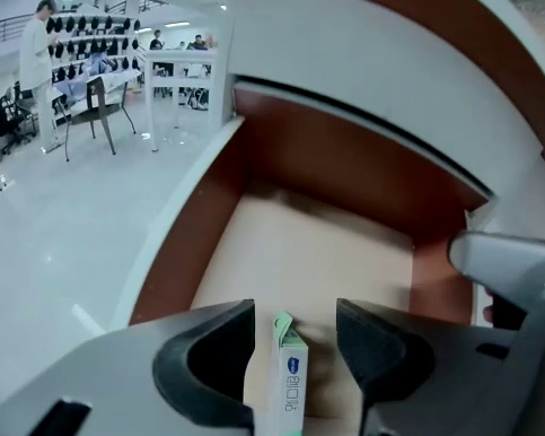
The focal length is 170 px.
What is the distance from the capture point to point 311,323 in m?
0.17

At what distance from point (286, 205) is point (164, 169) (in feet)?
4.15

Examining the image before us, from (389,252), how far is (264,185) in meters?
0.21

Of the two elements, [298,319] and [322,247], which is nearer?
[298,319]

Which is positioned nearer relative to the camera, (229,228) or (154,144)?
(229,228)

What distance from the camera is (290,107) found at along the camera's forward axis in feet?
0.44

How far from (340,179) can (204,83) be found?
1.40m

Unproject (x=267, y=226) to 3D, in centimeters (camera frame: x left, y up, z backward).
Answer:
(0.6, -1.1, -22.0)

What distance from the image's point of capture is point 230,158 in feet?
0.54

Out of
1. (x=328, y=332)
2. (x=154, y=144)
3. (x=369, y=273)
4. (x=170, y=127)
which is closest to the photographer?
(x=328, y=332)

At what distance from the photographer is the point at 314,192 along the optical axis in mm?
222

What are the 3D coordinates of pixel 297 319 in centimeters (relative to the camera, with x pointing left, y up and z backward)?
(-2.6, -11.6, -17.7)

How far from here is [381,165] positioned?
142mm

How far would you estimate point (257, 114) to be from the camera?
0.15 m

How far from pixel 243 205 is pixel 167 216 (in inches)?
4.72

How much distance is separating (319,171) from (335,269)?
123mm

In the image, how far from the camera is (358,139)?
13.2cm

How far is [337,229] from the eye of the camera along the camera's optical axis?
0.22 meters

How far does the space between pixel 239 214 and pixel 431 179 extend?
227 mm

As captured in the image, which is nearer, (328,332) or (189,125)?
(328,332)

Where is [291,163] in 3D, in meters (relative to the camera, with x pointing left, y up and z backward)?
(-0.021, 0.064, -0.191)

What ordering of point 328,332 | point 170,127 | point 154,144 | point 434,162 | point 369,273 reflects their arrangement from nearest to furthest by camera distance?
point 434,162
point 328,332
point 369,273
point 154,144
point 170,127

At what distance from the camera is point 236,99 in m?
0.14
